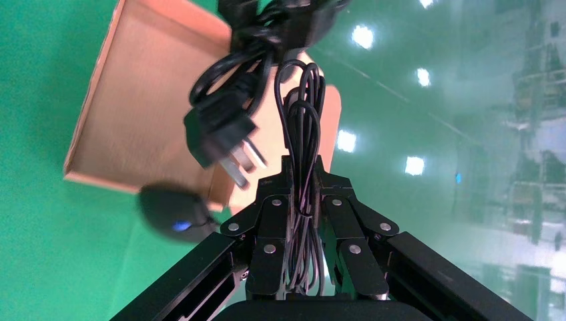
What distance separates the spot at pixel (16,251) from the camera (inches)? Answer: 11.7 in
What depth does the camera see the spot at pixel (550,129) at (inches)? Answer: 58.1 in
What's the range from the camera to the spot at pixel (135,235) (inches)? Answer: 14.3 in
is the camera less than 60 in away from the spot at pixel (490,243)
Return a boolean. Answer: true
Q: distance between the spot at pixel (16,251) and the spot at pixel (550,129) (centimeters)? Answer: 203.6 cm
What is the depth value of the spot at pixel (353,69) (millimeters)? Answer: 614 mm
